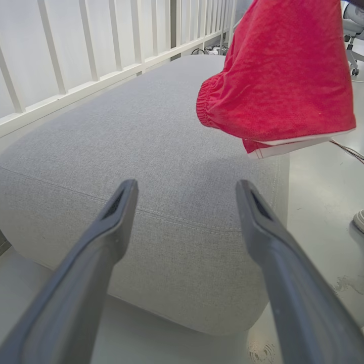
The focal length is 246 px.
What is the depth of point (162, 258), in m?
0.345
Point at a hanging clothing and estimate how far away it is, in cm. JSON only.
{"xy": [285, 81], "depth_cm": 21.1}
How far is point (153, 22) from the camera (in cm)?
143.5
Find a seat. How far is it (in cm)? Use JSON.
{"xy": [138, 151], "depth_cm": 42.2}
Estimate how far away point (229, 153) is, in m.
0.424
